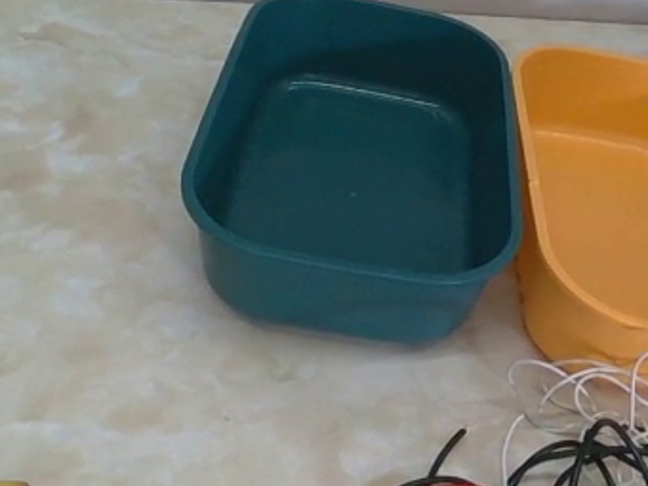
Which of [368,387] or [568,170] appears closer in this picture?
[368,387]

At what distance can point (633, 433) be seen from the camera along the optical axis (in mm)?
351

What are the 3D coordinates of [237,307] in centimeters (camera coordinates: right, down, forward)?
(-4.2, 3.2, 37.4)

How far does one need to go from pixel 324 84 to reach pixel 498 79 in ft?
0.419

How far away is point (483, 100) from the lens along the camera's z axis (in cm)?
48.2

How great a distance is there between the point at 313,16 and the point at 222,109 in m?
0.130

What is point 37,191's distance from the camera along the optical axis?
432 mm

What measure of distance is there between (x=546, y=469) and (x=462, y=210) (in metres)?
0.170

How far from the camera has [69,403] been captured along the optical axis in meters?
0.342

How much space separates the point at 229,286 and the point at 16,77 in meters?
0.240

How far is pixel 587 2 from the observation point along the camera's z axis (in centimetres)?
65.2

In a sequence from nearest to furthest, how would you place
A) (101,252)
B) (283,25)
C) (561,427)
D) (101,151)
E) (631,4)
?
(561,427) < (101,252) < (101,151) < (283,25) < (631,4)

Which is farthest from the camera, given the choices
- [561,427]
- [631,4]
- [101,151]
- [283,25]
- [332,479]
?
[631,4]

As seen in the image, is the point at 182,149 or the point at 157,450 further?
the point at 182,149

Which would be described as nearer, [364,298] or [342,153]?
[364,298]

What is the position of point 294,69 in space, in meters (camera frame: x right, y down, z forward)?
(-0.019, -0.118, 0.518)

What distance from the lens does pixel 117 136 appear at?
47.2 cm

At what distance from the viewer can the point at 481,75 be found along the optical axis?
48.6cm

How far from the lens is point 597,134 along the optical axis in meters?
0.521

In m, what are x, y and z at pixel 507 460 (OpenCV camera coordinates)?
(0.086, 0.101, 0.341)

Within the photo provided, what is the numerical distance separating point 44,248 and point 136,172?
74 mm

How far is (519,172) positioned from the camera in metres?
0.388

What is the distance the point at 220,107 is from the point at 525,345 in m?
0.203
